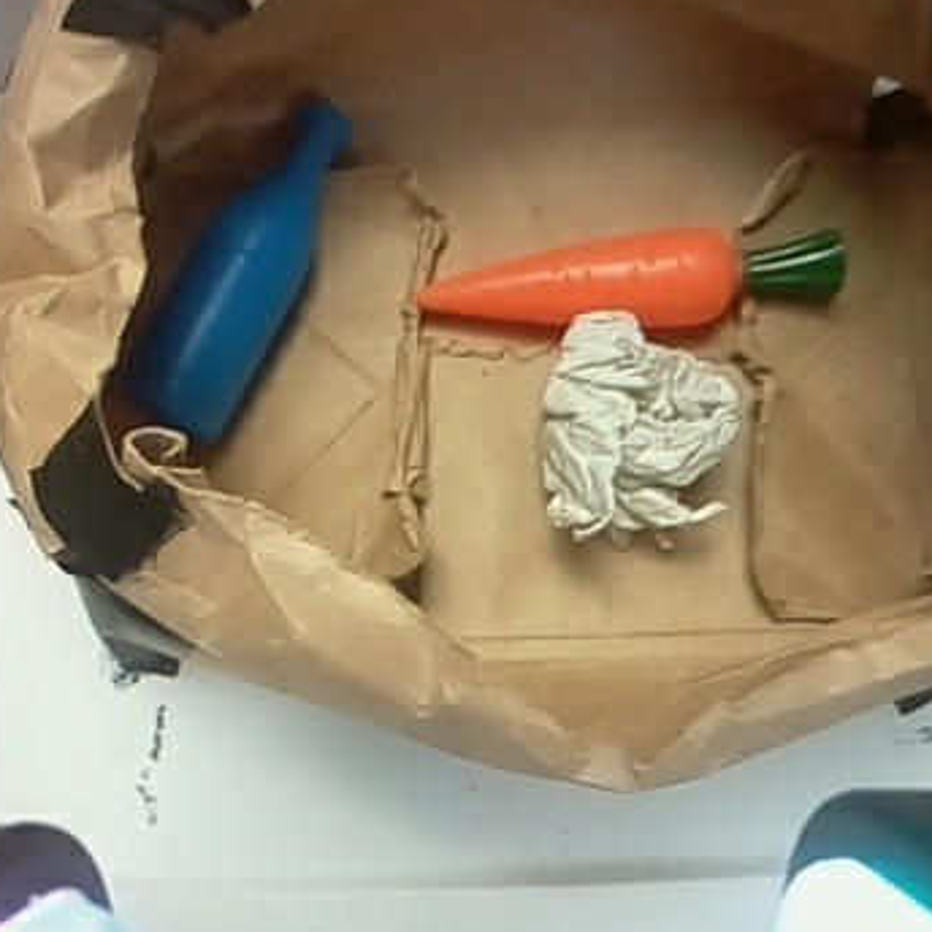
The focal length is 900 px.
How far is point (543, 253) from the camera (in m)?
0.269
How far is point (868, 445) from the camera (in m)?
0.272
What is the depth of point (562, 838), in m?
0.265
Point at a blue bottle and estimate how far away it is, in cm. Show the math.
Position in the image: (228, 302)
Edge pixels: (199, 239), (297, 292)
Size in the image = √((297 − 199)² + (292 − 239)²) = 111 px
True size ≈ 3.2 cm
Distance from the camera = focal length × true size / size in the image = 900 × 3.2 / 111 = 25.9 cm
